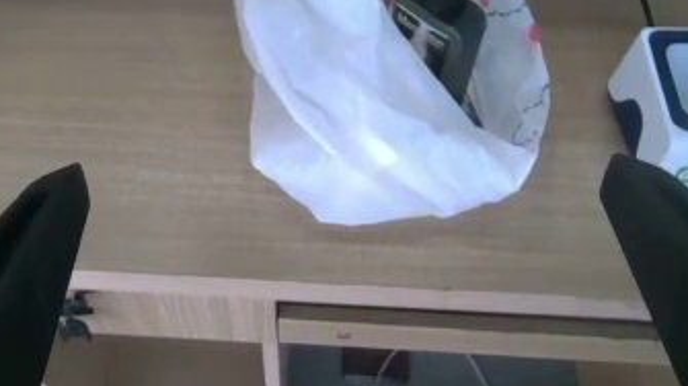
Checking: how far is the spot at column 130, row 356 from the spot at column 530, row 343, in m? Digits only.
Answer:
0.662
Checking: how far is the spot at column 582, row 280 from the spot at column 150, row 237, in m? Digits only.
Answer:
0.298
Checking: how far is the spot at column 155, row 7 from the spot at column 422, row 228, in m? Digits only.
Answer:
0.316
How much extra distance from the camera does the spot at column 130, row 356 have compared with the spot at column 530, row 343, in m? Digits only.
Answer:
0.440
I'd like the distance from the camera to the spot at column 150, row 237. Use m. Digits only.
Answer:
0.466
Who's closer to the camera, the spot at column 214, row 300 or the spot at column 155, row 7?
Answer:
spot at column 214, row 300
